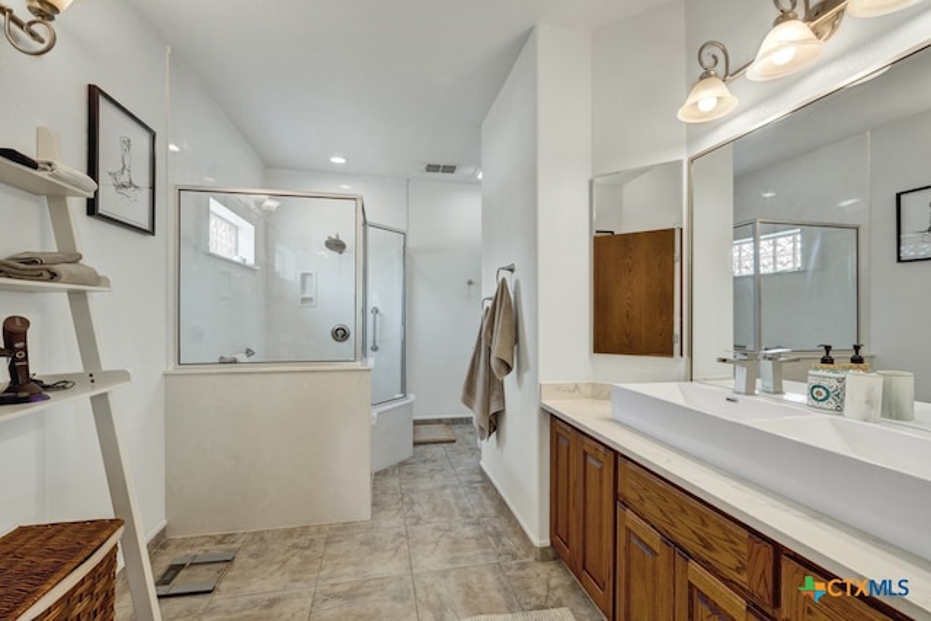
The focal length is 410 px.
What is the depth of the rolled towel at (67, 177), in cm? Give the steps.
Edges: (36, 161), (97, 188)
Actual size ≈ 20.4 cm
Size in pixels = √((97 − 36)² + (188 − 161)²) = 67 px
Distance = focal length × actual size / size in pixels = 410 × 20.4 / 67 = 124.8 cm
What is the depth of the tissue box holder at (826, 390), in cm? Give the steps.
Edges: (829, 369), (829, 411)
Actual size ≈ 13.0 cm
Size in pixels = 411 − 369 = 42 px
Distance = focal length × actual size / size in pixels = 410 × 13.0 / 42 = 126.9 cm
